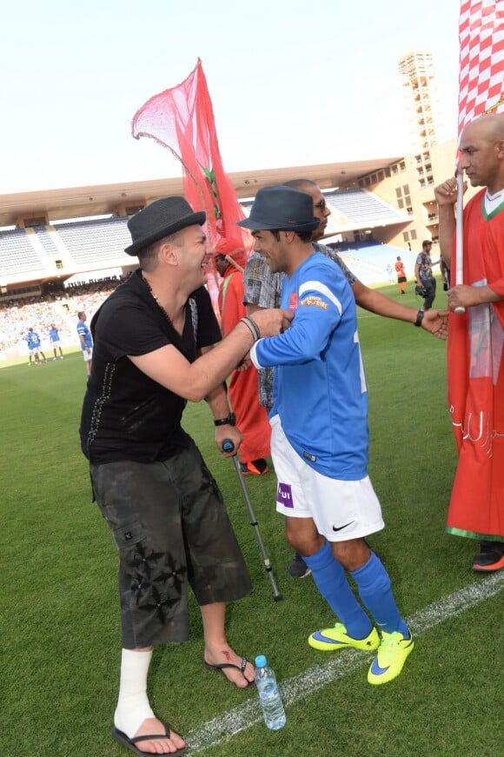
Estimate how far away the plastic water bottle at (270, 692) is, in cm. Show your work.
Edges: (258, 655), (278, 730)
Physical size ≈ 32.1 cm
Size in the image = √((278 − 258)² + (730 − 655)²) = 78 px
Focal length ≈ 610 px
Depth = focal length × physical size / size in the image = 610 × 32.1 / 78 = 251.0 cm
